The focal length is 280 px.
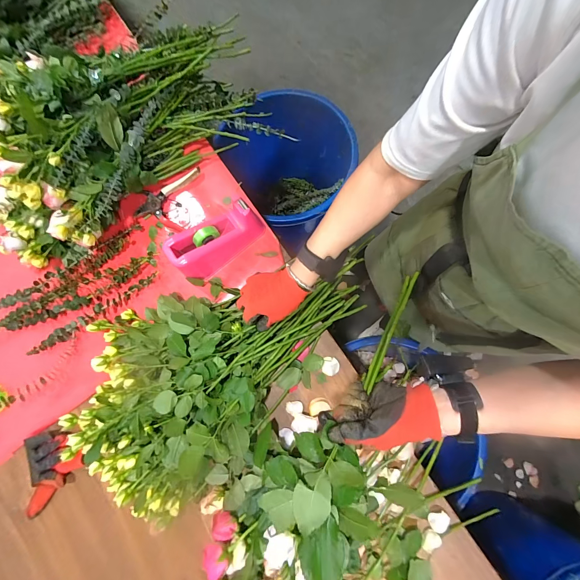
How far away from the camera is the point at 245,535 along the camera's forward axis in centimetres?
51.3

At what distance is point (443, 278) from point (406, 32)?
5.643ft

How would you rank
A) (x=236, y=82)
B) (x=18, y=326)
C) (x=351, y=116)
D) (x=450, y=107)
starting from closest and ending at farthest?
(x=450, y=107) → (x=18, y=326) → (x=351, y=116) → (x=236, y=82)

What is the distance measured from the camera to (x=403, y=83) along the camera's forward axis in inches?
51.34

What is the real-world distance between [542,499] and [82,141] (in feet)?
6.808

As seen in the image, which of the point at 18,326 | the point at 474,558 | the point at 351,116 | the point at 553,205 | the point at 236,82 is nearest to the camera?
the point at 553,205

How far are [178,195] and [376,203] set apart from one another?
19.19 inches

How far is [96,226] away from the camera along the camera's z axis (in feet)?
1.890

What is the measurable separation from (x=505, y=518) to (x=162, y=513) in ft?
3.811

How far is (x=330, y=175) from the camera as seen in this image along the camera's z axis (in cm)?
118.1

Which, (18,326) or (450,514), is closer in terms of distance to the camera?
(450,514)

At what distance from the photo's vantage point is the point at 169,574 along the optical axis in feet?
1.776

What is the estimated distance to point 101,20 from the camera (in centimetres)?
79.5

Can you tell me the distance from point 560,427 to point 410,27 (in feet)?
6.371

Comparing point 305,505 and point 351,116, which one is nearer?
point 305,505

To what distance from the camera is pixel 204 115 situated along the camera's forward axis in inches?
25.07

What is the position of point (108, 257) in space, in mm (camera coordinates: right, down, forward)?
(-424, -76, 648)

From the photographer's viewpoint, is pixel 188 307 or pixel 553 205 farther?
pixel 188 307

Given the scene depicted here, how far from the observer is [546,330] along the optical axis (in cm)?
28.3

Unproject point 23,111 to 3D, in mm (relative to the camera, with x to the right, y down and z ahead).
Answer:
(-467, -313, 486)

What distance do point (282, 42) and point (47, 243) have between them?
5.690 feet

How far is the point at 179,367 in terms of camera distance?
0.508m

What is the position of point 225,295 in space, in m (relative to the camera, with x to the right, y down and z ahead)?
(-0.141, 0.013, 0.606)
